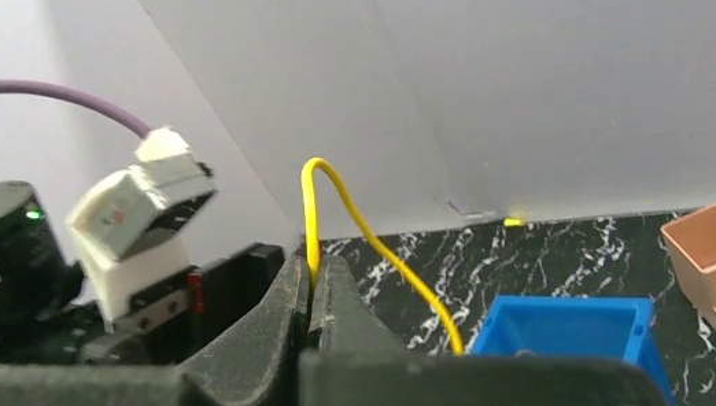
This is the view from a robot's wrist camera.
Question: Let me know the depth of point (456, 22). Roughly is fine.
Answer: Around 77 centimeters

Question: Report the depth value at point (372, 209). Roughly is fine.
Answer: Around 107 centimeters

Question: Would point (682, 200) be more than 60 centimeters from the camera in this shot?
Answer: Yep

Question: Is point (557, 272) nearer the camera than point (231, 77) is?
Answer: Yep

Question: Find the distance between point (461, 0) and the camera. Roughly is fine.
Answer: Around 75 centimeters

